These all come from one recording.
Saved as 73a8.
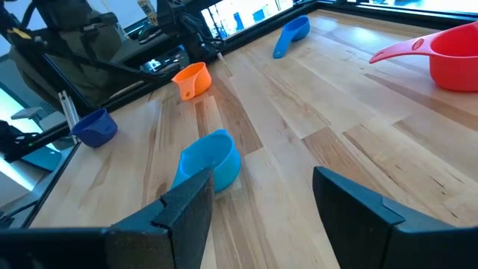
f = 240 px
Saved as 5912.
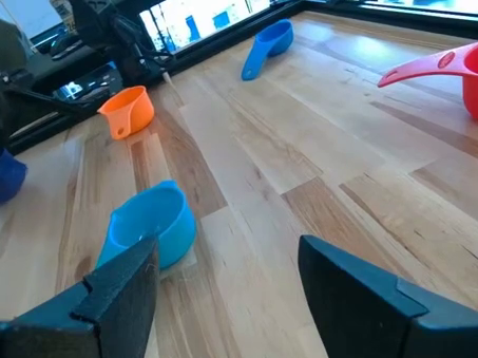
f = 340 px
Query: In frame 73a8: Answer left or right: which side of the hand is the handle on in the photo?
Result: right
